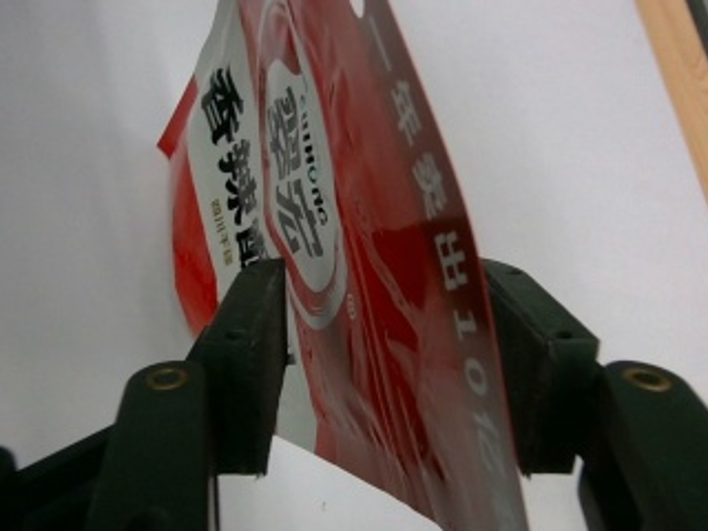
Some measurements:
Query: Pixel (613, 171) is how far from the camera? (Unit: cm) Round it. Just the number.
Result: 35
Query: Do you think pixel (516, 297) or pixel (461, 153) is closer to the camera?
Result: pixel (516, 297)
Query: Estimate depth: pixel (98, 78). (Unit: cm) Round it. Just the number.
Result: 26
Query: Find the distance between pixel (558, 184) and the camera. (Unit: cm) Round it. Just the number.
Result: 33
Query: how far pixel (558, 184) from pixel (12, 167)
(Unit: cm) Round it. Just the number.
Result: 33
